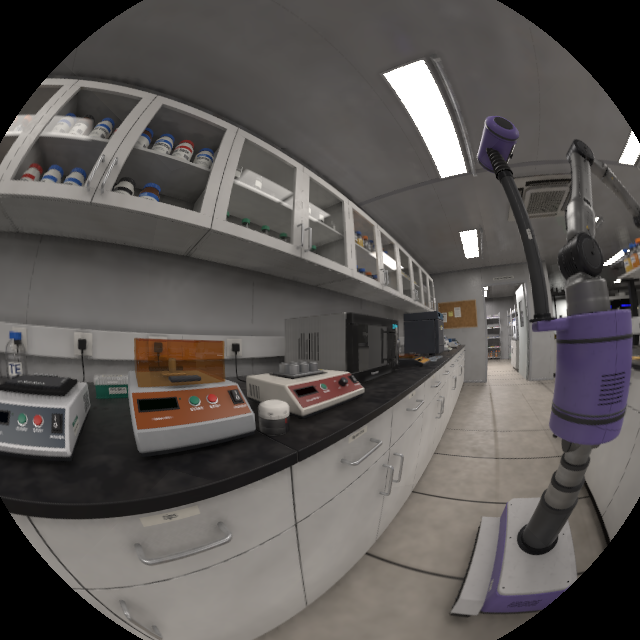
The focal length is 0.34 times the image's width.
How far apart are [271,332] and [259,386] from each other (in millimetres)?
691

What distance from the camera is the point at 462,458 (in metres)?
1.301

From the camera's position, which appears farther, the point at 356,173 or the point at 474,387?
the point at 474,387

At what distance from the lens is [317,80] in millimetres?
737

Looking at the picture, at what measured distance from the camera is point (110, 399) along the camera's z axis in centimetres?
40.3

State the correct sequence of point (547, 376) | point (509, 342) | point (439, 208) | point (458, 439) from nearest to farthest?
point (458, 439) → point (439, 208) → point (547, 376) → point (509, 342)

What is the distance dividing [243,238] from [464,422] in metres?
2.794

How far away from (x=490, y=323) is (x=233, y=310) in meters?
9.469

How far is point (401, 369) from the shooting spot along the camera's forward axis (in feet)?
4.022

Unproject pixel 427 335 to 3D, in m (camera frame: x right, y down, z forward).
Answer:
(1.076, 0.155, 2.025)

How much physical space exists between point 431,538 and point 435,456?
94.7 centimetres

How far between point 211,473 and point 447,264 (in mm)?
4810

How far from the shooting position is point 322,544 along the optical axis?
0.362m

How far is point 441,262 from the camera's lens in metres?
3.837

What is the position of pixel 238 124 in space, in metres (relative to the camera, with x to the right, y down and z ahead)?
(-0.567, -1.361, 1.030)

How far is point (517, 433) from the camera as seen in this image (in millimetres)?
1368

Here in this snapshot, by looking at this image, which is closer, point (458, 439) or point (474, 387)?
point (458, 439)

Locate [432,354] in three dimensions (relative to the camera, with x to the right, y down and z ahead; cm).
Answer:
(119.8, 36.7, 211.9)

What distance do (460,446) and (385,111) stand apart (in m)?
2.748

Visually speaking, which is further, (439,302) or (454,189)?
(439,302)

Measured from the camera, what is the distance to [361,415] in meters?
0.494

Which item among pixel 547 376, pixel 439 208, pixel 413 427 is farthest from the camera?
pixel 547 376

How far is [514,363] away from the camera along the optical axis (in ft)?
13.579
